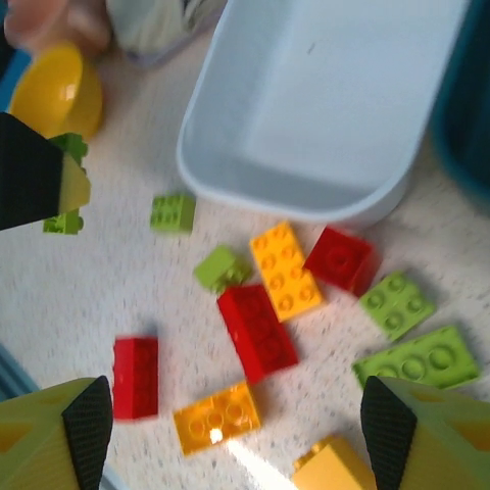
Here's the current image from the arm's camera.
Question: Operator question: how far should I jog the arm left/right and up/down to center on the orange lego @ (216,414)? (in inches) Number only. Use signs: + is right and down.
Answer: +0, +6

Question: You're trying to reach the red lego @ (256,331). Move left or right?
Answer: right

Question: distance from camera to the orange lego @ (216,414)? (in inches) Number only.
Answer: 11

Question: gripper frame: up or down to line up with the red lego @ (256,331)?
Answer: down

